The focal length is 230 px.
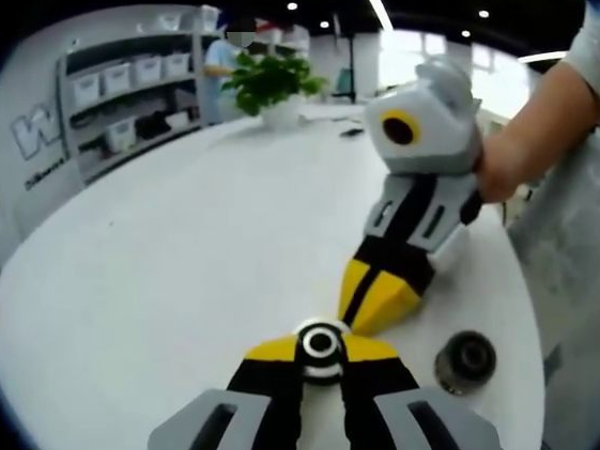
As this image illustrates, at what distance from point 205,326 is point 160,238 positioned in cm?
16.0

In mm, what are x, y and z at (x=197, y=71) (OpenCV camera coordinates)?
(-1062, -1550, 1728)

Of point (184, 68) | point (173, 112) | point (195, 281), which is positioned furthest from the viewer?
point (173, 112)

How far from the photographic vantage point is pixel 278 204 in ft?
0.98

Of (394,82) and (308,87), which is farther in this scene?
(394,82)

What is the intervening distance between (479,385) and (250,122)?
1212 mm

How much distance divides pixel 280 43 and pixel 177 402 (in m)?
4.17

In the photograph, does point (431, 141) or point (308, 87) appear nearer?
point (431, 141)

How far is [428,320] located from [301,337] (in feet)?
0.31

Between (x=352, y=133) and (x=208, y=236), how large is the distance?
53.0cm

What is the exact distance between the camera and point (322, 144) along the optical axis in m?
0.54

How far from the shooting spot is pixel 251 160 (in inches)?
18.58

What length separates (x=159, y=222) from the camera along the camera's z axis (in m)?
0.29

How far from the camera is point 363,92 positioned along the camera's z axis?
416.2 centimetres

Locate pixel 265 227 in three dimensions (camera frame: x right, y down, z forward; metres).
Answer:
(-0.039, 0.002, 0.255)

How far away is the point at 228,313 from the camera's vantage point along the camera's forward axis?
161 millimetres

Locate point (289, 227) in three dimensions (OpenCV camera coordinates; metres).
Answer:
(-0.012, 0.002, 0.252)

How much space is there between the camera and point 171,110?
6.902 ft

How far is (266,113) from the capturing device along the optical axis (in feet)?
2.39

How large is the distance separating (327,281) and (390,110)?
0.455 ft

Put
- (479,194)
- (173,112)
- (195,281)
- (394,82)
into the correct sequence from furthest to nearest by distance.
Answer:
(394,82)
(173,112)
(195,281)
(479,194)

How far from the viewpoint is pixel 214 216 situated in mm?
286

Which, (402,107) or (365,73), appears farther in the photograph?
(365,73)
